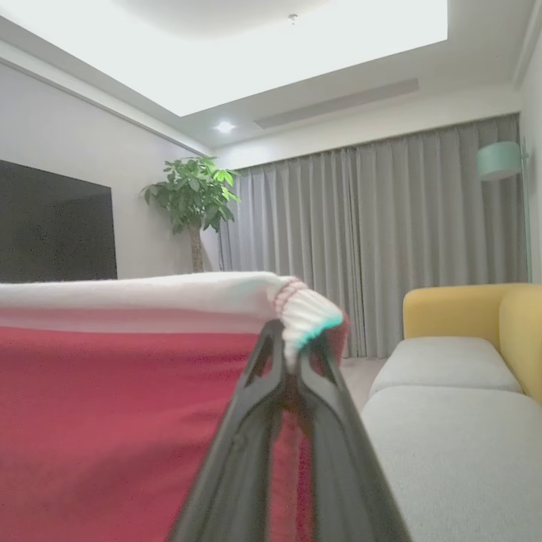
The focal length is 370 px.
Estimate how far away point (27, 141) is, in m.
2.295
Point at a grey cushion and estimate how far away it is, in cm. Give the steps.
Pixel: (458, 362)
Endpoints: (383, 366), (504, 363)
Apparent size = √((504 − 383)² + (366 − 363)²) = 121 px
True size ≈ 52.4 cm
Distance from the camera = focal length × true size / apparent size = 370 × 52.4 / 121 = 160.2 cm
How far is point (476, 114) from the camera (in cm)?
311.2
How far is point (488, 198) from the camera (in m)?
3.153
